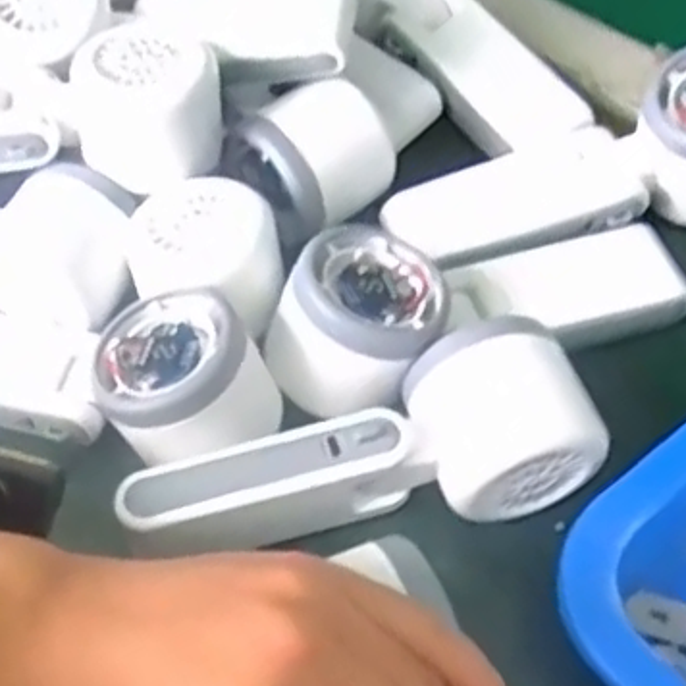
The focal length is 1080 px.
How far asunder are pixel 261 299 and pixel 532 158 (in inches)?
5.68

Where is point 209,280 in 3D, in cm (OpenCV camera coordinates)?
(-5.0, -2.3, 40.1)

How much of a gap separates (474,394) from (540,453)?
29 millimetres

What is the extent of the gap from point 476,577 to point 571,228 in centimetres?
15.7

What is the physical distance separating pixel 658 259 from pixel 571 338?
5.2 centimetres

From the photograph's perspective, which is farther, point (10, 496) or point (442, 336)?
point (442, 336)

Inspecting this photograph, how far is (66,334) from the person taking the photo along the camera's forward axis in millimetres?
415

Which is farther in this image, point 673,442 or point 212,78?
point 212,78

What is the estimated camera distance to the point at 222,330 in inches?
14.79

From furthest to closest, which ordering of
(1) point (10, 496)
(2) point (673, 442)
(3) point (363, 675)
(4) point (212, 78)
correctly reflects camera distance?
1. (4) point (212, 78)
2. (2) point (673, 442)
3. (1) point (10, 496)
4. (3) point (363, 675)

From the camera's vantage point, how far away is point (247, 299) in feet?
1.344

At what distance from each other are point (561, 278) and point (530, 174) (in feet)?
0.184

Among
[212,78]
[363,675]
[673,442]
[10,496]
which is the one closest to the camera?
[363,675]

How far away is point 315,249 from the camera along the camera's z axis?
399 mm

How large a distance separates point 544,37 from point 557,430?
1.023 ft

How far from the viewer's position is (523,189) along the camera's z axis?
1.564ft

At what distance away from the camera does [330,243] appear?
15.87 inches

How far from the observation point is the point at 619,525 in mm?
364

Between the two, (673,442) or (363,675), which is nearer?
(363,675)

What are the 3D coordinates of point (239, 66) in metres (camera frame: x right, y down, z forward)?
(-0.044, -0.115, 0.456)

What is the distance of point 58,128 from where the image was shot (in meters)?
0.429

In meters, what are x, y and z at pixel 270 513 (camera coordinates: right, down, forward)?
(-0.025, 0.058, 0.368)

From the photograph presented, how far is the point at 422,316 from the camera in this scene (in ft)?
1.299
